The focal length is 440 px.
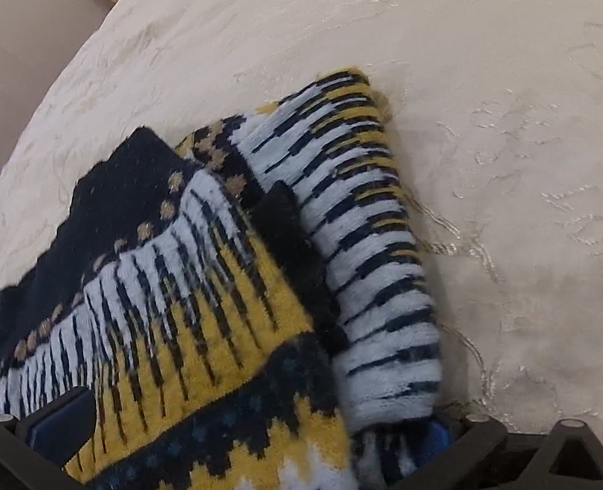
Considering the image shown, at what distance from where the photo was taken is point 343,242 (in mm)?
137

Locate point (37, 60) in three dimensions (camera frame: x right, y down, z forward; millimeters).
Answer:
(-784, -606, 1108)

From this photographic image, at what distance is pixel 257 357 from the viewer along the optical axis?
0.127m

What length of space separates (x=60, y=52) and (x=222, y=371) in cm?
141.1

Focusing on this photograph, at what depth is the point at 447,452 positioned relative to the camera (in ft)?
0.246

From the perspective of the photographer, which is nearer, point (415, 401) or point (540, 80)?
point (415, 401)

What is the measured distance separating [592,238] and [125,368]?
0.163 m

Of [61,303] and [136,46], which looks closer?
[61,303]

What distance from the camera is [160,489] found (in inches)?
4.87

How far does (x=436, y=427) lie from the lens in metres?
0.093

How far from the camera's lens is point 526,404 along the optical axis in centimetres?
9.5

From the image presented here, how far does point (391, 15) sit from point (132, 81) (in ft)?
0.805

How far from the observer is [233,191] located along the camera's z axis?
0.169 meters

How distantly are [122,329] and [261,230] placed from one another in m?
0.071

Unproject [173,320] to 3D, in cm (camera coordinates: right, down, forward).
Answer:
(-4.6, 2.7, 15.2)

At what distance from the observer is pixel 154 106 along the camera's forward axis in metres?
0.279

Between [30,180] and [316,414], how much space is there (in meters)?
0.453

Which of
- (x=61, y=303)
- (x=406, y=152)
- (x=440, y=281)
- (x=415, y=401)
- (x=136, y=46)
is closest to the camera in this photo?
(x=415, y=401)

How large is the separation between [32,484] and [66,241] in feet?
0.672

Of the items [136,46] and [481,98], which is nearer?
[481,98]

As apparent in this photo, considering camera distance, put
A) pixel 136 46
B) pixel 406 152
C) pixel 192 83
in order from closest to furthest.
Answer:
pixel 406 152, pixel 192 83, pixel 136 46

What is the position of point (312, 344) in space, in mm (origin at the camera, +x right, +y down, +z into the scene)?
(3, 27, 117)

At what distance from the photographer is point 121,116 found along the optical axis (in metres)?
0.315
